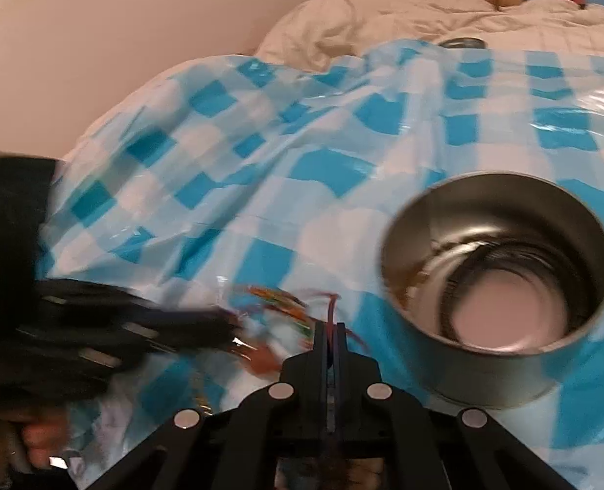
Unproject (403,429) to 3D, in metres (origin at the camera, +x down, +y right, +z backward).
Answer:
(0.044, 0.023, -0.060)

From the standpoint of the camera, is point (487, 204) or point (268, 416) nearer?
point (268, 416)

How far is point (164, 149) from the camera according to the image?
1.167 ft

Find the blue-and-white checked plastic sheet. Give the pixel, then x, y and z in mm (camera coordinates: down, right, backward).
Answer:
[329,137], at (-97, 23, -257)

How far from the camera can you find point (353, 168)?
23.8cm

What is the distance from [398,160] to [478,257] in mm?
122

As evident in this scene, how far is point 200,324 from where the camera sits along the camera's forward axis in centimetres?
13.9

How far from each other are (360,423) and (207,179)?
35.8cm

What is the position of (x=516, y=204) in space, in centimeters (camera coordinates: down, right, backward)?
(-2.2, 10.6, -12.2)

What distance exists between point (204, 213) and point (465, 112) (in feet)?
0.89

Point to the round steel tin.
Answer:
(498, 287)

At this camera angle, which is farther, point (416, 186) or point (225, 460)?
point (416, 186)

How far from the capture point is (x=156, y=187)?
33.7cm

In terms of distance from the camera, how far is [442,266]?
5.76 inches

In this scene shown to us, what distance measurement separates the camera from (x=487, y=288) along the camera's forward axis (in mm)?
129

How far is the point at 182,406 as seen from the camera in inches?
6.34

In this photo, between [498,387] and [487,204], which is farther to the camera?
[487,204]

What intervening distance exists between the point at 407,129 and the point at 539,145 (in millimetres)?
121

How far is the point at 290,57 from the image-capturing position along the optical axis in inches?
22.89
